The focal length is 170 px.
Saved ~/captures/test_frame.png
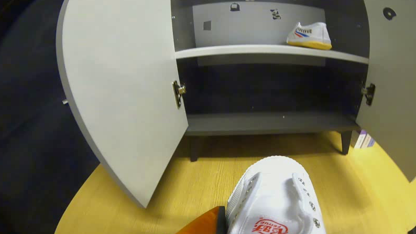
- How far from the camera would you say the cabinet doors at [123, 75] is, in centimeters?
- About 18.7 cm
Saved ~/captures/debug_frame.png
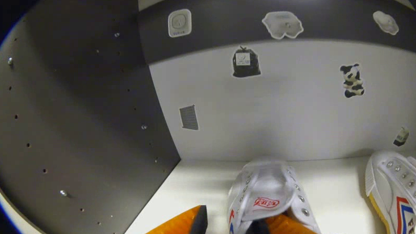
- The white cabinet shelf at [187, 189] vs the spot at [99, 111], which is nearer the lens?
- The spot at [99, 111]
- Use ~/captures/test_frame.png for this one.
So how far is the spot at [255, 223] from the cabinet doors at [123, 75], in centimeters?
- About 21.8 cm
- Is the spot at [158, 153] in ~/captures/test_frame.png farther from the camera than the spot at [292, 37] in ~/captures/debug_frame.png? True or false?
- True
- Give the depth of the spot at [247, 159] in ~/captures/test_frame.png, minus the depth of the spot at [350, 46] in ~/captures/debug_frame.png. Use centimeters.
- 31.6 cm
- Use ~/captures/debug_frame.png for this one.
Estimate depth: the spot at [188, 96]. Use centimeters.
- About 24.0 cm
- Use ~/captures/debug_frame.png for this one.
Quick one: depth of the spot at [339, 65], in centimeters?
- About 14.5 cm
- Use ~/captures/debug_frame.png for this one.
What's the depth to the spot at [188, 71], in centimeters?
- About 22.1 cm
